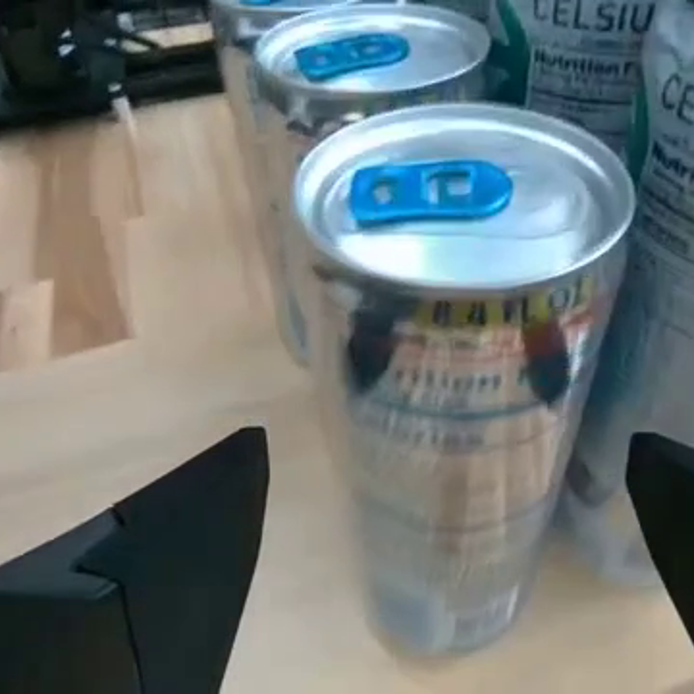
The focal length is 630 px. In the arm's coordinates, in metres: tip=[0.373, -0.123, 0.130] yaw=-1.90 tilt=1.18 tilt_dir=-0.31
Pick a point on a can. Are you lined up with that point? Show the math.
Can: pixel (463, 201)
Where the gripper would land, going straight down: (465, 452)
Offset right in the image ≈ 0.000 m
Offset up in the image ≈ 0.019 m
Image right, in the arm's axes = (cos(yaw), sin(yaw)) = (cos(-1.90), sin(-1.90)) = (-0.323, -0.946)
Image up, in the arm's axes = (-sin(yaw), cos(yaw)) = (0.946, -0.323)
Move = offset right × image right + offset up × image up = 0.000 × (-0.323, -0.946) + 0.019 × (0.946, -0.323) = (0.018, -0.006) m
Goal = tip + move = (0.373, -0.123) + (0.018, -0.006) = (0.391, -0.129) m
Distance to move = √(0.018² + (-0.006)²) = 0.019 m
Lined up (within 0.02 m)? 0.019 < 0.02, so yes
